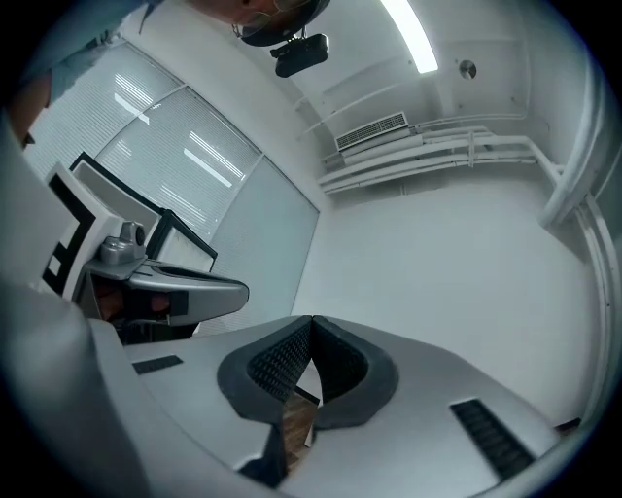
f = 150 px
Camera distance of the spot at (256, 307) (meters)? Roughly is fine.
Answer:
The depth is 1.25 m.
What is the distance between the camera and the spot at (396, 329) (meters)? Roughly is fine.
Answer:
1.11 m from the camera.
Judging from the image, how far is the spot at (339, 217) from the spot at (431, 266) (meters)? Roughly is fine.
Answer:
Roughly 1.39 m in a straight line.
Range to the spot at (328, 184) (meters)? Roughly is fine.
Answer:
Roughly 2.07 m from the viewpoint.
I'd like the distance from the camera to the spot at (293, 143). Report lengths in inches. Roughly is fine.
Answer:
Close to 67 in.
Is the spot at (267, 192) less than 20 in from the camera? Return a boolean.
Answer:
False
